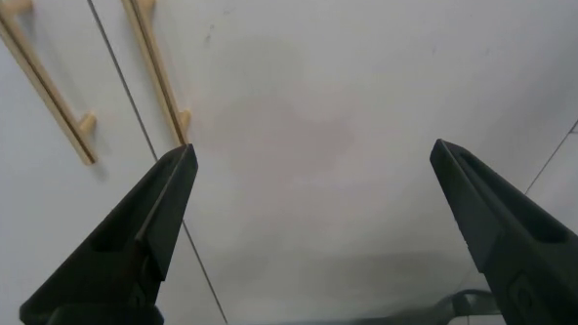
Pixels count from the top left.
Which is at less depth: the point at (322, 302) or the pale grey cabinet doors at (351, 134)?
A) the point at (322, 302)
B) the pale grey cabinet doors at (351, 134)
B
